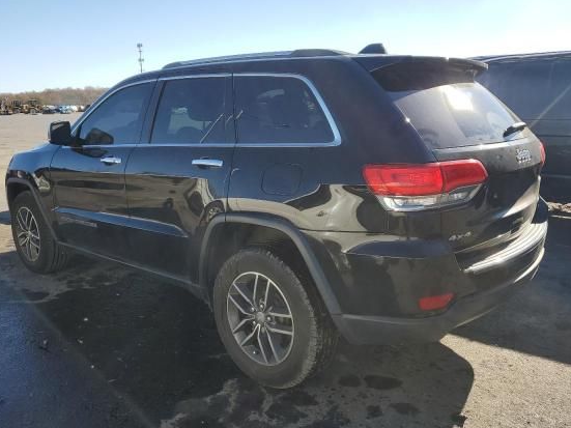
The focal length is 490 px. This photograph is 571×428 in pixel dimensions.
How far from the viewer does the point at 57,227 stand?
14.3 ft

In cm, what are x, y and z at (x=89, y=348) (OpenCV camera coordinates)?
(-133, 91, 333)

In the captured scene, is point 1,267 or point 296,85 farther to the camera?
point 1,267

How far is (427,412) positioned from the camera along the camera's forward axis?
257 cm

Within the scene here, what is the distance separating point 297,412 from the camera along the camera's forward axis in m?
2.60

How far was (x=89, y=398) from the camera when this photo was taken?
9.01 feet

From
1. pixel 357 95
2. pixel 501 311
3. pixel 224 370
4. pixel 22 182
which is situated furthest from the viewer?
pixel 22 182

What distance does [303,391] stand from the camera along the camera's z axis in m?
2.80

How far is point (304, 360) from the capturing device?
8.68ft

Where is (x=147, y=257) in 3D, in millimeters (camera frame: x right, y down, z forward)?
(-983, 310, 3501)

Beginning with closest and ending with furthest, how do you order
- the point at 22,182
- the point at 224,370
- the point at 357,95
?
the point at 357,95 < the point at 224,370 < the point at 22,182

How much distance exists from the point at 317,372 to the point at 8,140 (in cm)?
2223

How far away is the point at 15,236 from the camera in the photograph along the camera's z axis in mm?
4971

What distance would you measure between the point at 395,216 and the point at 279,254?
738 mm

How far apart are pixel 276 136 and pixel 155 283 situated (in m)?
2.38

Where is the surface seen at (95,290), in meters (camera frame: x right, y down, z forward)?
(-1.69, 0.68, 4.37)

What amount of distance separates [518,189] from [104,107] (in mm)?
3175

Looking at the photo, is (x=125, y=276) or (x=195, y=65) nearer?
(x=195, y=65)

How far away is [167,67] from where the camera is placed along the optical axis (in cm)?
360

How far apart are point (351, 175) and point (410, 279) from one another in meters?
0.56

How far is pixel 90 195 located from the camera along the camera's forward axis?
12.8ft

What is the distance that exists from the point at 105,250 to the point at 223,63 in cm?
179

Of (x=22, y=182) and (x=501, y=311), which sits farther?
(x=22, y=182)
